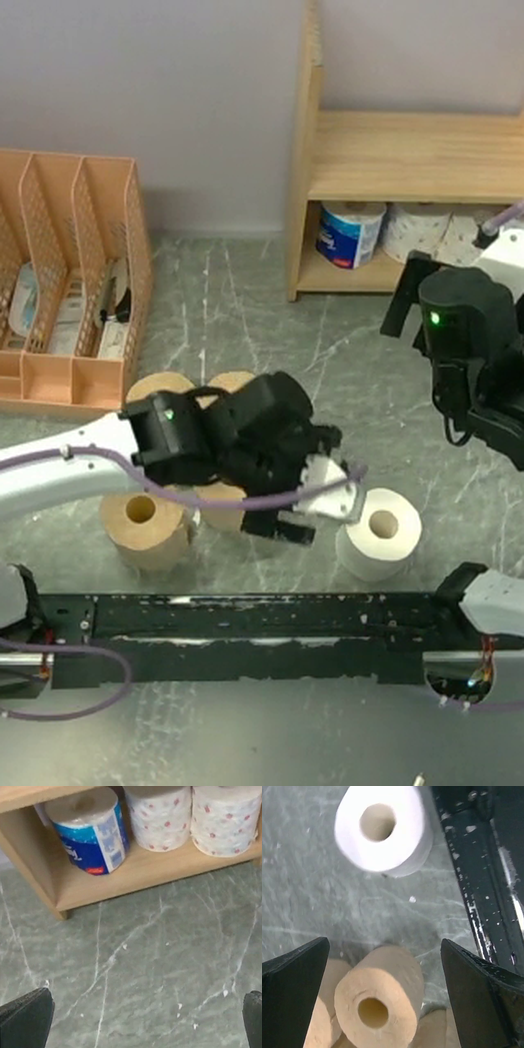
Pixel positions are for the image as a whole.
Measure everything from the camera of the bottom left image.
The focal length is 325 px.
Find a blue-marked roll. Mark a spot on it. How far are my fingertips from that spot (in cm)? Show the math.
Where the fingertips would meet: pixel (153, 995), depth ≈ 14.9 cm
Blue-marked roll: pixel (87, 819), depth ≈ 47.5 cm
Ahead = object depth - fingertip depth = 47.5 - 14.9 = 32.6 cm
Right of the fingertips ≈ -10.5 cm
Down from the fingertips ≈ -22.2 cm
Straight-line distance = sqrt(ahead^2 + right^2 + down^2) = sqrt(32.6^2 + (-10.5)^2 + (-22.2)^2) = 40.8 cm
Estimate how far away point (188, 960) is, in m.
0.564
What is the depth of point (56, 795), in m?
0.369
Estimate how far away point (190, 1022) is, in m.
0.521
